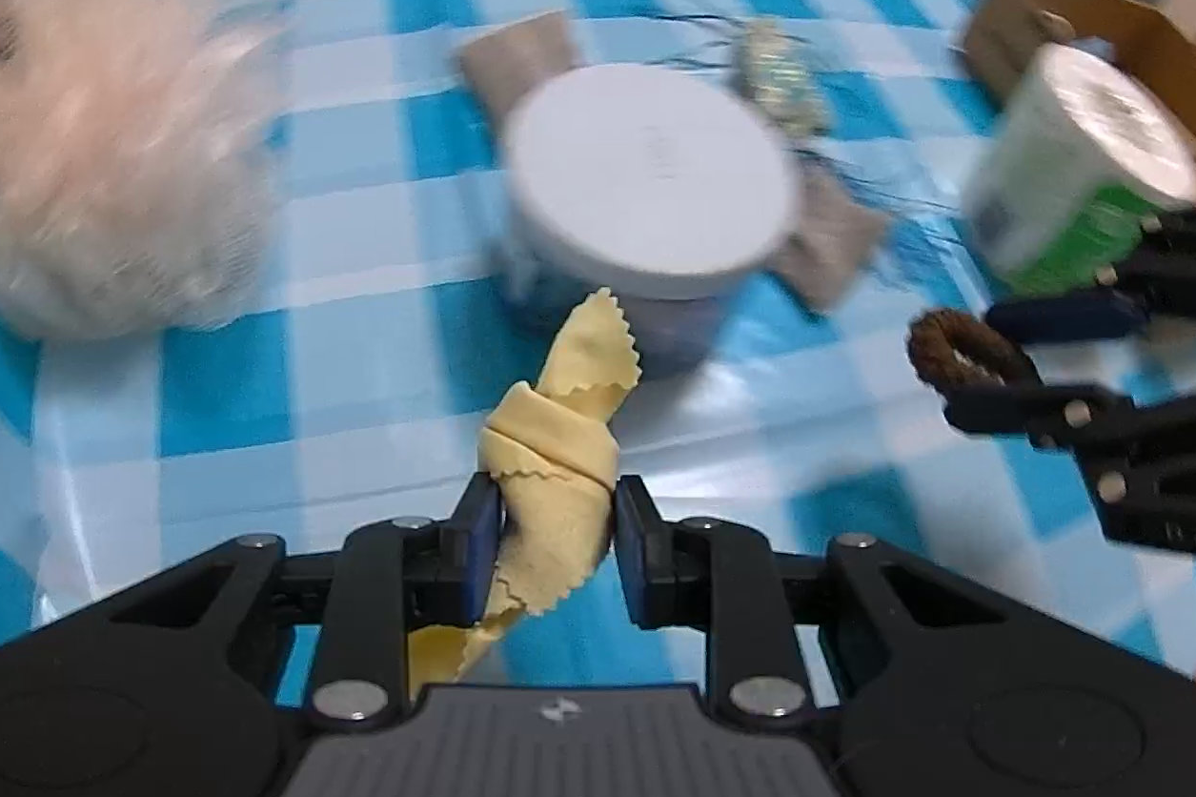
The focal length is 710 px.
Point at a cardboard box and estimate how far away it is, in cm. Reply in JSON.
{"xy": [1030, 6], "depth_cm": 33.5}
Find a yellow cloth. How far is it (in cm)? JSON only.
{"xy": [548, 449], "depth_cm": 14.1}
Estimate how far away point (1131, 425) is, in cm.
12.6
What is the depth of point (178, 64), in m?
0.21
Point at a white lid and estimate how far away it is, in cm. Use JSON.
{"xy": [649, 182], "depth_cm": 21.9}
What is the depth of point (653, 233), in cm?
20.9
